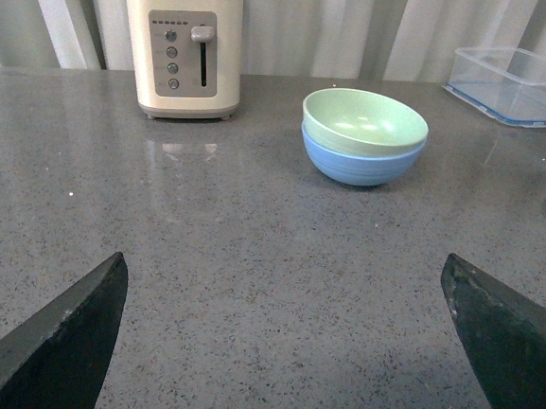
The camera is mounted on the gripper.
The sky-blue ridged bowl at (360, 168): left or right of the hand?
right
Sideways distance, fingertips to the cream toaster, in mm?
left by 84
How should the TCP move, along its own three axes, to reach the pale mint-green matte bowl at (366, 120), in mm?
right by 148, down by 100 and forward by 387
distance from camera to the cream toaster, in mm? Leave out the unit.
488
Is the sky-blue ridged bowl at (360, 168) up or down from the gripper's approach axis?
down
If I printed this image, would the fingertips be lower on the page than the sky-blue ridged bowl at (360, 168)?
yes
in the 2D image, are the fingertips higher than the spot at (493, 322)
yes
